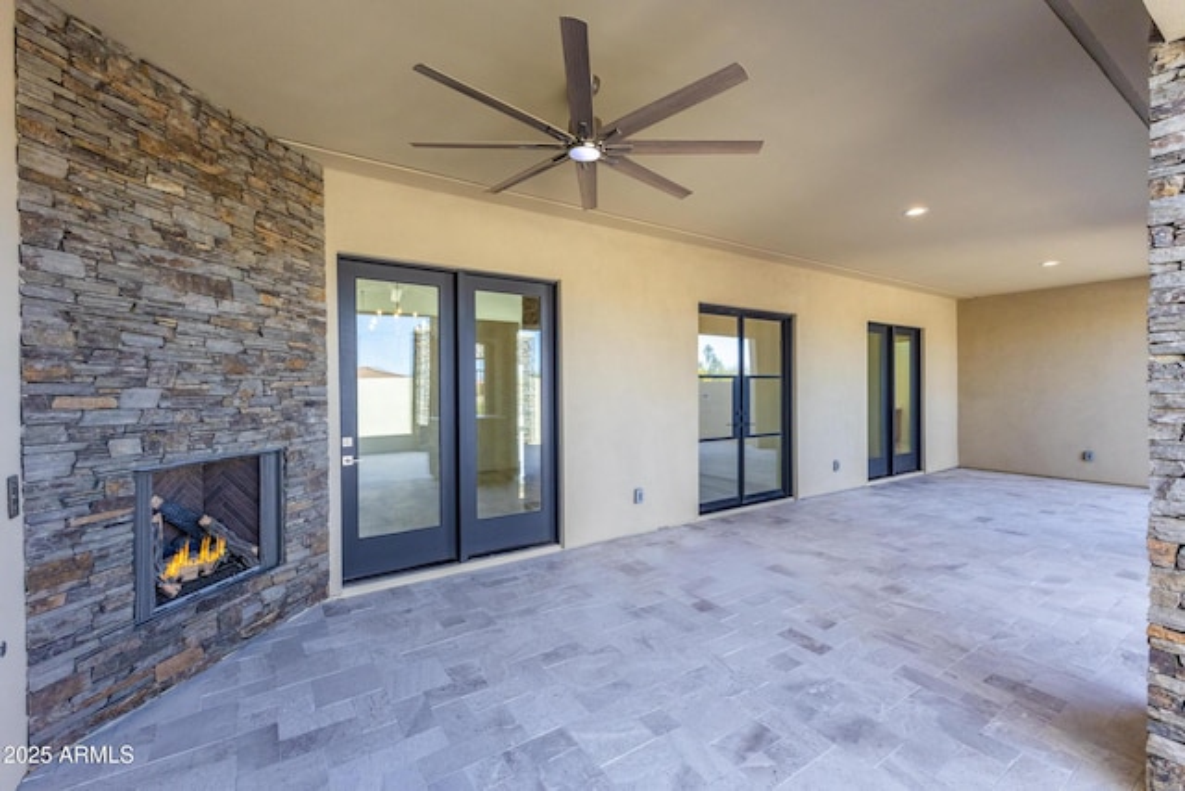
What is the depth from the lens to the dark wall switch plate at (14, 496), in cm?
195.7
